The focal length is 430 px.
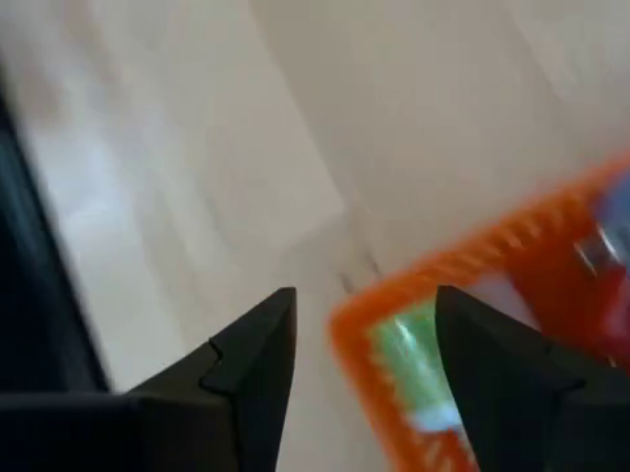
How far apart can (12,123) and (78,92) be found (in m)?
0.068

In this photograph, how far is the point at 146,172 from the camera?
0.241 metres

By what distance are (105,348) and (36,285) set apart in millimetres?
69

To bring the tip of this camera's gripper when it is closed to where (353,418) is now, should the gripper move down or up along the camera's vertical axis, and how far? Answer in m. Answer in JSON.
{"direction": "down", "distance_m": 0.064}

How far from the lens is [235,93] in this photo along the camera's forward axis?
0.699 feet

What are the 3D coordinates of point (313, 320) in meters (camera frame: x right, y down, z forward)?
(-0.001, 0.039, 0.197)

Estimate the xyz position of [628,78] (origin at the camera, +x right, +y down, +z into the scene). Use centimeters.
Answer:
(10.9, -5.5, 14.2)

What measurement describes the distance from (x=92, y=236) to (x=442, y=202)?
20.8cm

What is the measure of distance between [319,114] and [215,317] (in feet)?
0.376

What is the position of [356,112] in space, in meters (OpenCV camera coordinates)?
(0.018, -0.054, 0.186)

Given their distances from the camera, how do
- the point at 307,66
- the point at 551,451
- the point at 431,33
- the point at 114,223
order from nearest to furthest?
the point at 551,451 → the point at 431,33 → the point at 307,66 → the point at 114,223

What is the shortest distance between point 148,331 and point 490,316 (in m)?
0.207

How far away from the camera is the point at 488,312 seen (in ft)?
0.284

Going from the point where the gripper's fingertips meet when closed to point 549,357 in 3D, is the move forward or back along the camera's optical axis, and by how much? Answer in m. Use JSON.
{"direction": "back", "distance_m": 0.042}

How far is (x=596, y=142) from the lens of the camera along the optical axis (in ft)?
0.479

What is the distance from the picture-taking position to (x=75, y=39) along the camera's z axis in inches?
10.42

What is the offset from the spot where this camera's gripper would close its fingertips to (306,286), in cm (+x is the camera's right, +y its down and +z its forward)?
(-1.8, 0.5, 8.9)

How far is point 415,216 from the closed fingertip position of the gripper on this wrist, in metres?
0.077

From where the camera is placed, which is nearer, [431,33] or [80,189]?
[431,33]

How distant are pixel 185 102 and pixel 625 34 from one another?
0.643ft

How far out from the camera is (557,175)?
152 millimetres

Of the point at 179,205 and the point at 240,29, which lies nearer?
the point at 240,29

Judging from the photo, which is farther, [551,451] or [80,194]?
[80,194]

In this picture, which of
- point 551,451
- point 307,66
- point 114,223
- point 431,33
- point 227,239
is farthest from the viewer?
point 114,223

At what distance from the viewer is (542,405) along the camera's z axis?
2.39 inches

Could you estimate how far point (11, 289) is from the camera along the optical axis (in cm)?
29.2

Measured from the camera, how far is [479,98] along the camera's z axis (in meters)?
0.163
